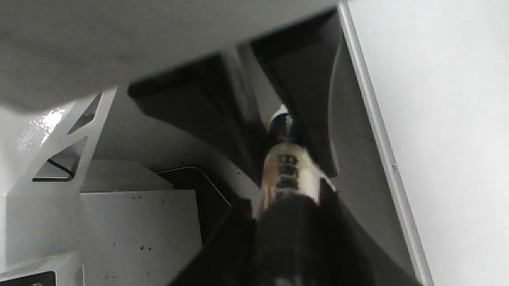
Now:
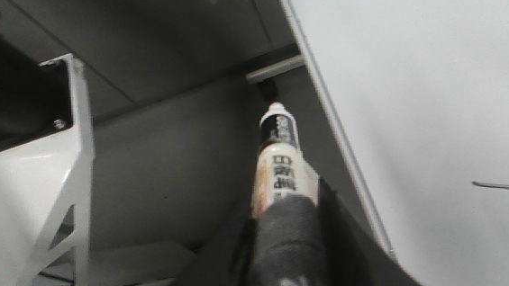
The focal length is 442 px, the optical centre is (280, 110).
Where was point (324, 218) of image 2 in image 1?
on the gripper
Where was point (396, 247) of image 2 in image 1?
[397, 166]
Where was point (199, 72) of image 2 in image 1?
hidden
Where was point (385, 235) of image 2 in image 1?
[387, 156]
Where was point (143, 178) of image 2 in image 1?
hidden
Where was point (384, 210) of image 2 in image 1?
[390, 135]
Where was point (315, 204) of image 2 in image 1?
on the gripper
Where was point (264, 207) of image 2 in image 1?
on the gripper
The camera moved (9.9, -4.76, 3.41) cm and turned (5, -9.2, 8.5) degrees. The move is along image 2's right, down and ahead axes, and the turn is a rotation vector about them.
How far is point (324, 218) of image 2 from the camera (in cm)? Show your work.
Match in image 1: it moves with the camera, so can't triangulate
Estimated depth ≈ 9.8 cm
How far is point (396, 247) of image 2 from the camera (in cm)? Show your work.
Match in image 1: (397, 166)
Lens distortion: small
Without the rotation = (397, 166) rotated by (-5, 9.2, -8.5) degrees = (490, 185)
Parallax in x = 490 − 396 = 94 px
Pixels from centre = 490 − 280 = 210 px
Depth = (focal length × move right − pixels from centre × move ahead) / parallax = (442 × 9.9 − 210 × 3.41) / 94 = (4375.8 − 716.1) / 94 = 3659.7 / 94 = 38.9 cm
